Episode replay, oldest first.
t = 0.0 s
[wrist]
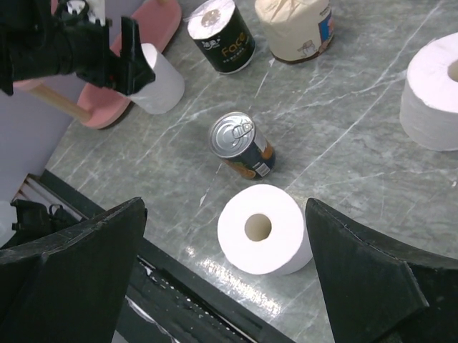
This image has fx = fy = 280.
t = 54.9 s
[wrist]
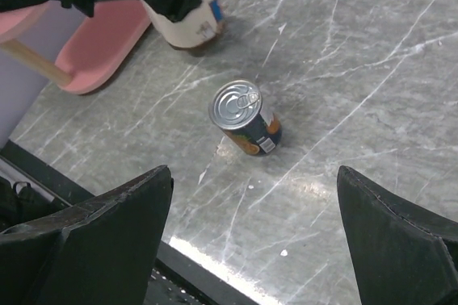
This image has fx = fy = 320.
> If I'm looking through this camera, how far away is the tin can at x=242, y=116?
Its depth is about 405 mm.
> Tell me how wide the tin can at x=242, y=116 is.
I'd estimate 65 mm.
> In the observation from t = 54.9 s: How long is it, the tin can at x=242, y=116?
About 117 mm, I think.
